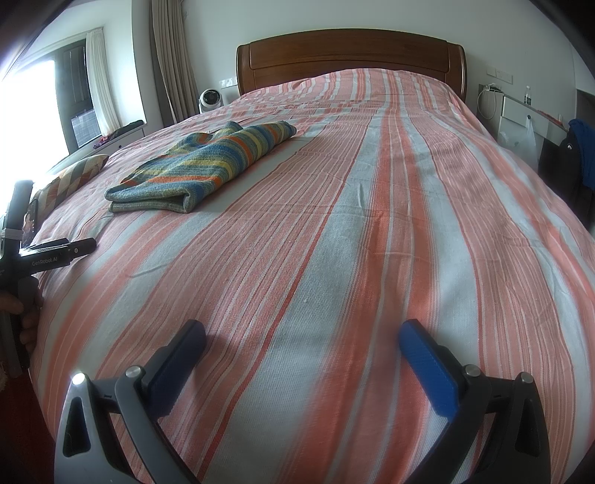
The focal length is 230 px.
Question: How far is the spot at [363, 207] located from the spot at [257, 212] (m)?
Answer: About 0.078 metres, straight-line.

Question: Checking: how far is the spot at [423, 275] from my camera right now (m)?
Answer: The camera is 0.111 metres from the spot at [423, 275].

Question: Is the spot at [399, 165] out past 0.1 metres from the camera? (Y/N)
Answer: Y

Question: How far into the scene is the spot at [125, 285], counting from the camera (m)?
Answer: Estimated at 0.119 metres.

Question: Is the spot at [267, 64] farther from the camera than the spot at [257, 212], or is it the other way around?
Answer: The spot at [267, 64] is the more distant one.

Question: What depth would a depth sensor at the camera report for the spot at [470, 235] (m)?
Answer: It's roughly 0.136 metres from the lens.

